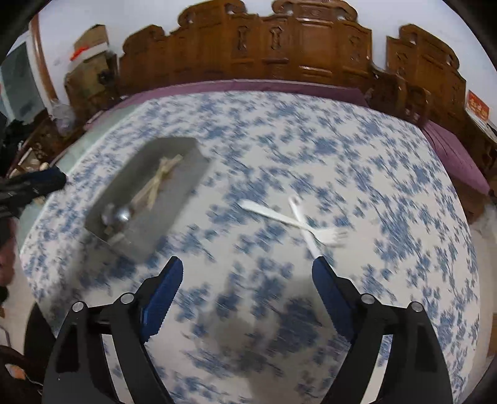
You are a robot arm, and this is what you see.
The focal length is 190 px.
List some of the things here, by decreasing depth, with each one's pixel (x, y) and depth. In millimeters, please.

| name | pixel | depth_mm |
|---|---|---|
| purple seat cushion | [350, 95] | 784 |
| metal spoon | [122, 215] | 264 |
| white plastic fork | [331, 236] | 222 |
| gray utensil tray | [141, 235] | 199 |

